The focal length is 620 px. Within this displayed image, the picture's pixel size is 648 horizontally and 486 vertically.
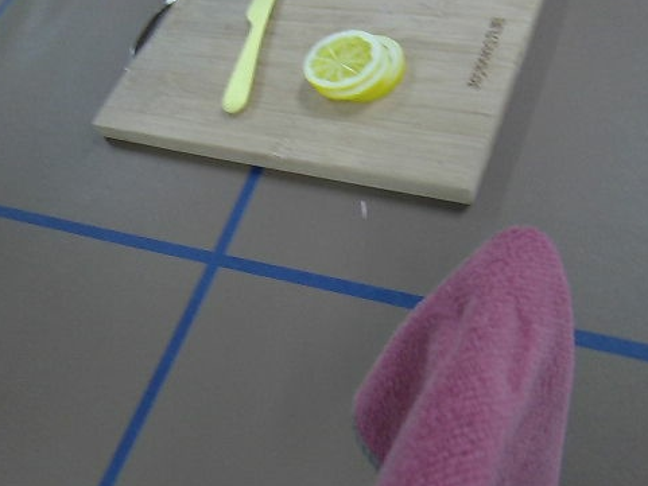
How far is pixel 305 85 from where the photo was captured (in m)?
0.488

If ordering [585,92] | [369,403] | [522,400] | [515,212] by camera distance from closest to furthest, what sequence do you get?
[522,400] → [369,403] → [515,212] → [585,92]

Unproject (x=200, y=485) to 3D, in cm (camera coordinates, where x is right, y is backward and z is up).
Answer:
(-7.4, -36.8, -14.4)

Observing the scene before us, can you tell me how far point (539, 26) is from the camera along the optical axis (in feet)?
1.547

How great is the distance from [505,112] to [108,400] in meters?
0.336

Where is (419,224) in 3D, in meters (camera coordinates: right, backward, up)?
(0.064, -0.416, 0.013)

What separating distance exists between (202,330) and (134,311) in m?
0.059

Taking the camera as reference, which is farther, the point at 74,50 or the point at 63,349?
the point at 74,50

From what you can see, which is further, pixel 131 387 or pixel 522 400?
pixel 131 387

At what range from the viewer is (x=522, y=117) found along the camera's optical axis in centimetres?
43.5

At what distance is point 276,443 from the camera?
368mm

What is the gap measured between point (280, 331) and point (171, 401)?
83 millimetres

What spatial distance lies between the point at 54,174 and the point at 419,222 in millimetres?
321

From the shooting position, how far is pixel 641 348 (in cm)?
33.9

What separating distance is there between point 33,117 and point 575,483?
0.537 meters

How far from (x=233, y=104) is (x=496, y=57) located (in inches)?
7.86

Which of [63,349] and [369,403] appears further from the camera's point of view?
[63,349]

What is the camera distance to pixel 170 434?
389 mm

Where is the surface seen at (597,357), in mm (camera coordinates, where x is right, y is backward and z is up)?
(152, -343, -64)

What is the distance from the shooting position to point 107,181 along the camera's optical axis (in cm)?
51.5

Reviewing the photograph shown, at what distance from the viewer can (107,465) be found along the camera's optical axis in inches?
15.37

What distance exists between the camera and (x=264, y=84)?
50.0 centimetres

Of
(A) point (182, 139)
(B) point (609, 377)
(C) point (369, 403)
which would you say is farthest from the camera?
(A) point (182, 139)
